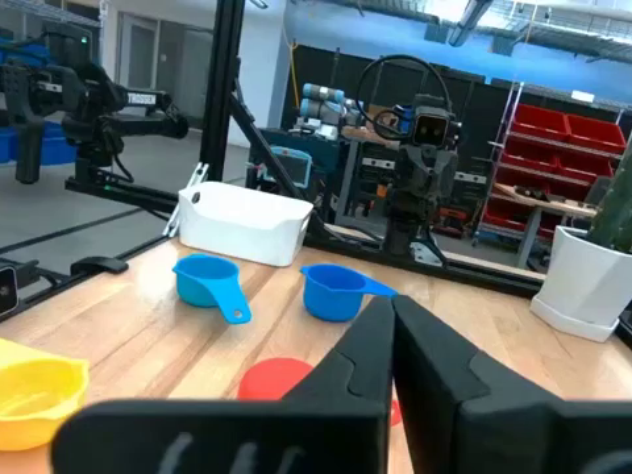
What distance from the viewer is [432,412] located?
0.221 feet

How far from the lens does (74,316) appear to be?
16.94 inches

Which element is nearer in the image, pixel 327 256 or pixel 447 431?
pixel 447 431

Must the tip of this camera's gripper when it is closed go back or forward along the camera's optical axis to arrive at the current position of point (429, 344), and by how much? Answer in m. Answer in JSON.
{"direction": "back", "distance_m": 0.033}

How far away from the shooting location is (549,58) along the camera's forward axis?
14.691 ft

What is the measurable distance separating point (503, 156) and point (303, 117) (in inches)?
77.32

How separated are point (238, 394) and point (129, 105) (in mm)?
734

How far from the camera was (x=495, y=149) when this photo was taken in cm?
379.4

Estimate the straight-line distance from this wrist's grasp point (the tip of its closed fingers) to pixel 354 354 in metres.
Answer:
0.039

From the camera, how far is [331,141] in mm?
2657

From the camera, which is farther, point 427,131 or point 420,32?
point 420,32

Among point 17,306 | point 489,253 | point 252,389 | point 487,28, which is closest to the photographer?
point 252,389

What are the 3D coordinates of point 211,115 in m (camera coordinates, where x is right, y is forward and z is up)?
(-0.175, 0.732, 0.205)

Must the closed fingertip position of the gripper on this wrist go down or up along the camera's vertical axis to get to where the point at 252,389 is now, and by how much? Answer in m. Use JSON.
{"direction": "down", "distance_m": 0.087}

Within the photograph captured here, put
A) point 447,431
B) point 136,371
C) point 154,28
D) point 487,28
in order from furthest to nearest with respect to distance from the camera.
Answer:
1. point 154,28
2. point 487,28
3. point 136,371
4. point 447,431

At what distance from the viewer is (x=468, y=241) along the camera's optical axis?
3955 mm

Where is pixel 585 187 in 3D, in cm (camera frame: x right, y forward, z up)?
(233.9, 351.3, 42.9)

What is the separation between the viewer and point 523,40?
4419mm

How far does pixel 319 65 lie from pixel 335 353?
167.15 inches

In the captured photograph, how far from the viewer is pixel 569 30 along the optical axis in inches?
159.45

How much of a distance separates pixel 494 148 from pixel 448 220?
0.785 meters

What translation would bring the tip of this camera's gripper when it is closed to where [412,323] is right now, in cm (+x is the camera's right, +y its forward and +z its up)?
(0.1, -2.3, 0.2)

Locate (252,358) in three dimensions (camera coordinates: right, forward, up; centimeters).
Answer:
(-6.0, 41.2, -11.7)

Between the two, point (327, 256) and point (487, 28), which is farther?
point (487, 28)

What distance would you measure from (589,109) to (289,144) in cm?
287.8

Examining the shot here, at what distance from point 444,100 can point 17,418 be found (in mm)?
602

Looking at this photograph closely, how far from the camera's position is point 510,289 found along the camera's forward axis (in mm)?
705
